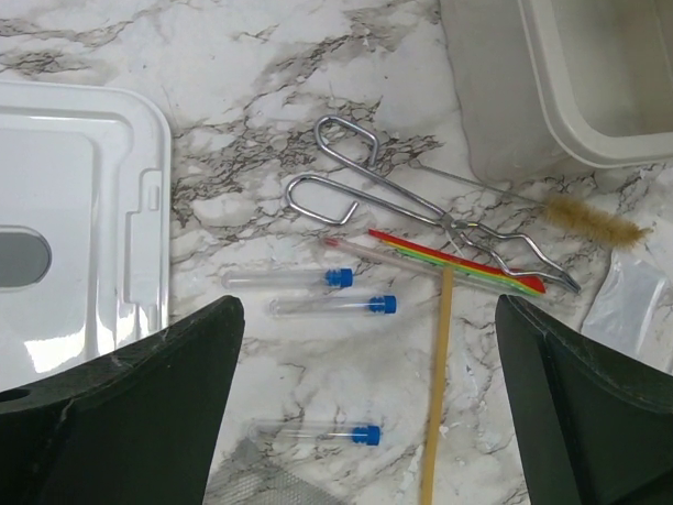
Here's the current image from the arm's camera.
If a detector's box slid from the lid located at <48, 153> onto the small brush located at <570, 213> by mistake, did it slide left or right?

right

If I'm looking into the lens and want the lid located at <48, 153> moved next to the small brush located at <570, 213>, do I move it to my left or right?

left

